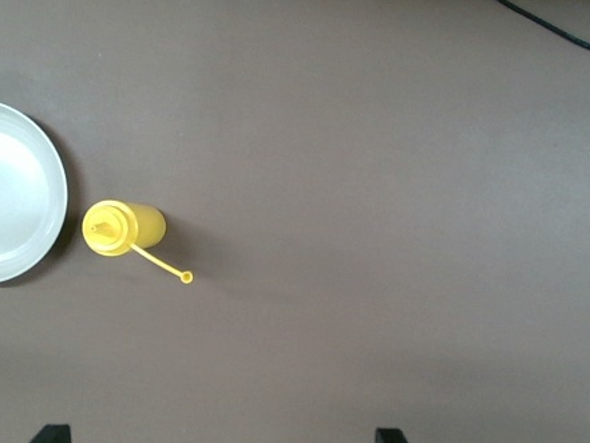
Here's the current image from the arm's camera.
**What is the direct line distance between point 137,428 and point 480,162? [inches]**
about 19.4in

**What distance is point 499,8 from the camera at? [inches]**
about 23.4in

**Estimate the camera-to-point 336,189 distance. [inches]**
about 23.0in

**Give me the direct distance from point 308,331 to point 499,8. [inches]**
about 16.3in

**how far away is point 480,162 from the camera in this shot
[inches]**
about 23.4in

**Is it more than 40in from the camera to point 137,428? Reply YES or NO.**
NO

